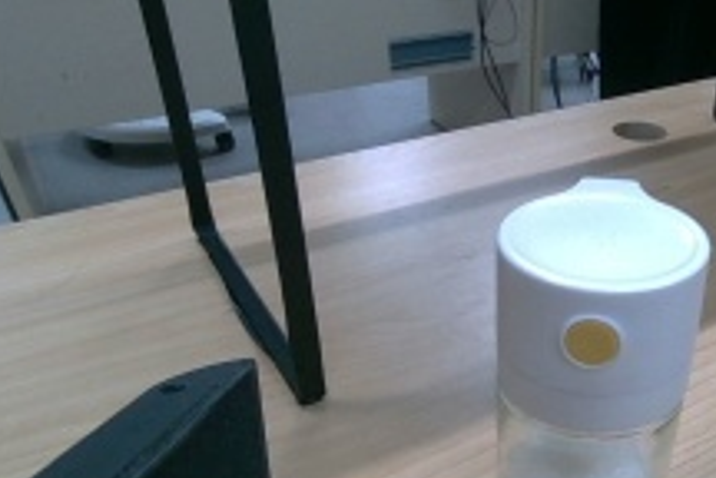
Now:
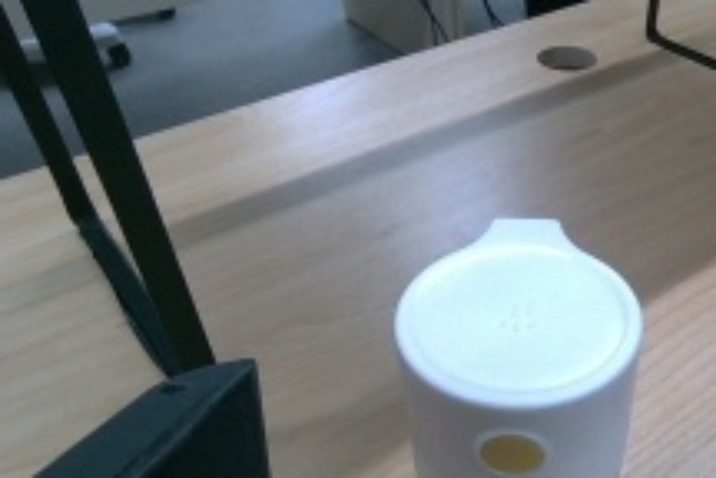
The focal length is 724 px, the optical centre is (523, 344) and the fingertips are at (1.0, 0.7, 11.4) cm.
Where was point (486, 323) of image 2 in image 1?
[576, 236]
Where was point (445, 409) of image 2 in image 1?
[537, 295]
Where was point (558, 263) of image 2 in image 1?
[638, 206]
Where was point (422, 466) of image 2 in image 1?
[506, 369]
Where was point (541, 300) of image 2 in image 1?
[624, 226]
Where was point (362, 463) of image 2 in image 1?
[435, 434]
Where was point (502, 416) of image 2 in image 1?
[586, 300]
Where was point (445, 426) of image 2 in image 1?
[535, 313]
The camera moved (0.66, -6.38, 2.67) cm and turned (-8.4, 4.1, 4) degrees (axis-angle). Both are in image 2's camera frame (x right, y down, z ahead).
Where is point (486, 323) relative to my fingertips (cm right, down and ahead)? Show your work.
Same point in image 1: (576, 236)
Lens distortion: small
With the camera's turn undone = (576, 236) rotated by (8.4, -4.1, -4) degrees = (513, 123)
Shift in y = 123 - 323 = -200 px
Pixels from centre = 123 - 344 = -221 px
Depth = (focal length * move down - pixels from centre * move ahead) / shift = (724 * (-6.38) - (-221) * 2.67) / (-200) = (-4619.12 - (-590.07)) / (-200) = -4029.05 / (-200) = 20.1 cm
Right of the camera = (x - centre x) * depth / focal length = (486 - 523) * 20.1 / 724 = -1.0 cm
Down from the camera = (y - centre y) * depth / focal length = (323 - 344) * 20.1 / 724 = -0.6 cm
Offset = (right, down, depth) - fingertips = (-1.0, -0.6, 20.1) - (1.0, 0.7, 11.4) = (-2.0, -1.3, 8.7) cm
Between the fingers? no
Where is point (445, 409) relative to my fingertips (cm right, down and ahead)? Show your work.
Same point in image 1: (537, 295)
Lens distortion: small
With the camera's turn undone = (537, 295) rotated by (8.4, -4.1, -4) degrees = (478, 187)
Shift in y = 187 - 409 = -222 px
Pixels from centre = 187 - 344 = -157 px
Depth = (focal length * move down - pixels from centre * move ahead) / shift = (724 * (-6.38) - (-157) * 2.67) / (-222) = (-4619.12 - (-419.19)) / (-222) = -4199.93 / (-222) = 18.9 cm
Right of the camera = (x - centre x) * depth / focal length = (445 - 523) * 18.9 / 724 = -2.0 cm
Down from the camera = (y - centre y) * depth / focal length = (409 - 344) * 18.9 / 724 = 1.7 cm
Offset = (right, down, depth) - fingertips = (-2.0, 1.7, 18.9) - (1.0, 0.7, 11.4) = (-3.0, 1.0, 7.5) cm
Between the fingers? no
